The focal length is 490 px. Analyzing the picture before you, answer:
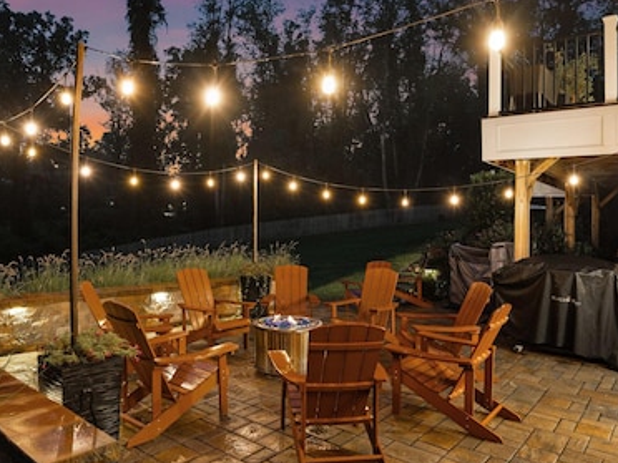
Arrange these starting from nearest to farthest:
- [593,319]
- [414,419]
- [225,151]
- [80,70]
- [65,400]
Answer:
[65,400] < [80,70] < [414,419] < [593,319] < [225,151]

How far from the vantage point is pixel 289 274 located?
6462 millimetres

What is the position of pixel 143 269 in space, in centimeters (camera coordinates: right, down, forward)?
(-249, 56, 726)

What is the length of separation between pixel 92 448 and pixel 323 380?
1547mm

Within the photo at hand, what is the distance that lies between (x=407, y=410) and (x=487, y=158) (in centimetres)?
441

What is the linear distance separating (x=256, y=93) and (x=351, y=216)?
854 cm

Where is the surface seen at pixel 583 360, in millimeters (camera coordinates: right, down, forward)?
(3253, 1531, 6021)

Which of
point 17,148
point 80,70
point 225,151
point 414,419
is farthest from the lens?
point 225,151

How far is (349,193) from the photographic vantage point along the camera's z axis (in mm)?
26927

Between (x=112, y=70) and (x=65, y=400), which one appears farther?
(x=112, y=70)

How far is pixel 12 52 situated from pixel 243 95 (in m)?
11.0

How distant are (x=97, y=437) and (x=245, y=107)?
25.4 metres

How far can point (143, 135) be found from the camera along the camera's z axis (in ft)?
71.8

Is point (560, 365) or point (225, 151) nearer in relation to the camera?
point (560, 365)

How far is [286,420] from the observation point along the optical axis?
4.06 m

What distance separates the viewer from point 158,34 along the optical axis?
71.4 feet

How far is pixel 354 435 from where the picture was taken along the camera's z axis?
379 cm

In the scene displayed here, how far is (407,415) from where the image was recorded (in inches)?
166

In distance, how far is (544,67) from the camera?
676 centimetres

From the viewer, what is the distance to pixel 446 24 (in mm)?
24434

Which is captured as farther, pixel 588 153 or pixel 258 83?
pixel 258 83

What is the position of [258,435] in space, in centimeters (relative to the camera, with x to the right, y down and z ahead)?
(-39, 155, 376)

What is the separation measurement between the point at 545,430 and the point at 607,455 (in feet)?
1.54
